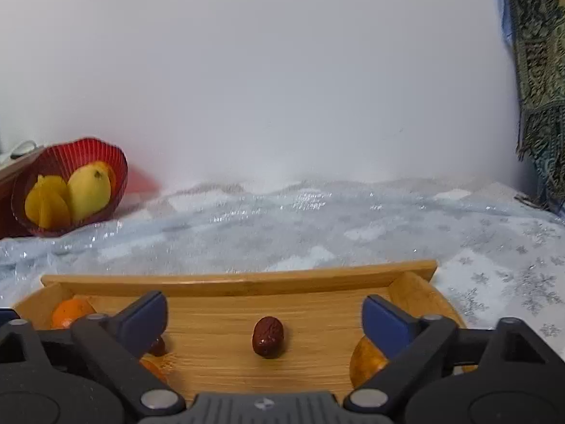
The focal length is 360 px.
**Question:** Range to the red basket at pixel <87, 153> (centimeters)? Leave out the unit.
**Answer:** 58.4

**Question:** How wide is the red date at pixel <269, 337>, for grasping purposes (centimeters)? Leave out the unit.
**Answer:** 2.2

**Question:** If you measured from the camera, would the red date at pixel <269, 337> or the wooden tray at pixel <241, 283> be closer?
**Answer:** red date

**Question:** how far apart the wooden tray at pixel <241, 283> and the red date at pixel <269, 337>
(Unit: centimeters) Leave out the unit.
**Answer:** 7.0

